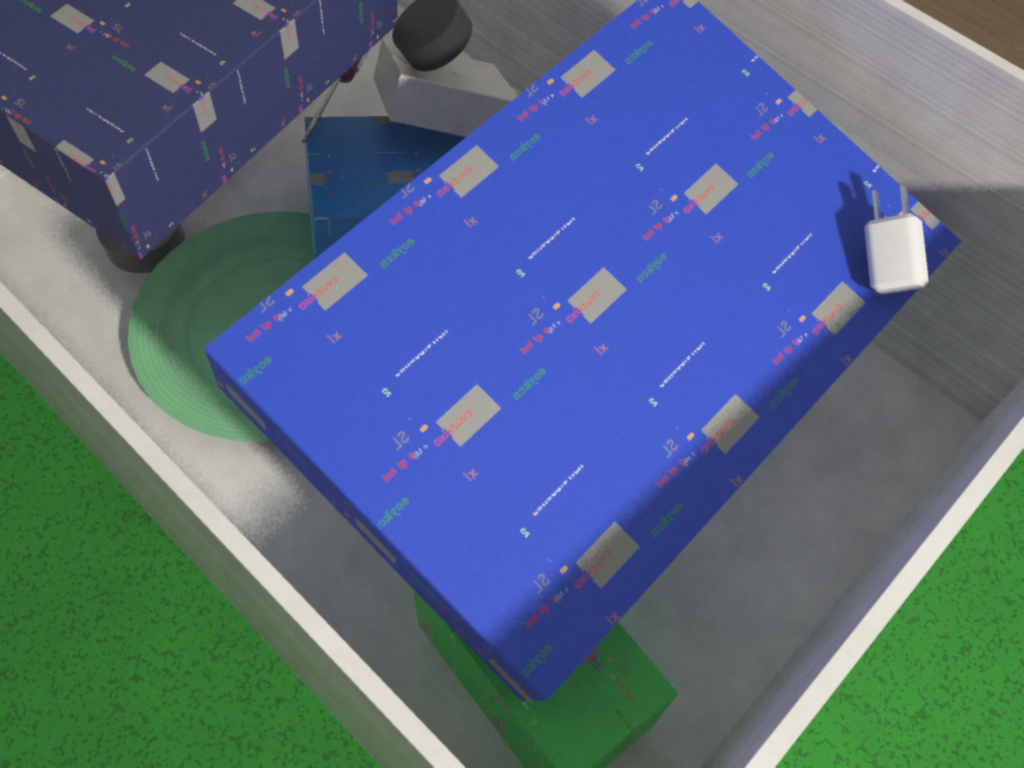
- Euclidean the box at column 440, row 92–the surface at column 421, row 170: 2.0 inches
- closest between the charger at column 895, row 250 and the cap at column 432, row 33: the charger
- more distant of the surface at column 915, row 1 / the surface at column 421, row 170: the surface at column 915, row 1
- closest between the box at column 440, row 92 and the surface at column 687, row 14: the surface at column 687, row 14
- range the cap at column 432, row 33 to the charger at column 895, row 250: 11.3 inches
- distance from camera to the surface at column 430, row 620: 19.4 inches
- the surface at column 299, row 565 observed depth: 21.8 inches
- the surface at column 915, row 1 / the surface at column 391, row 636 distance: 77.2 inches
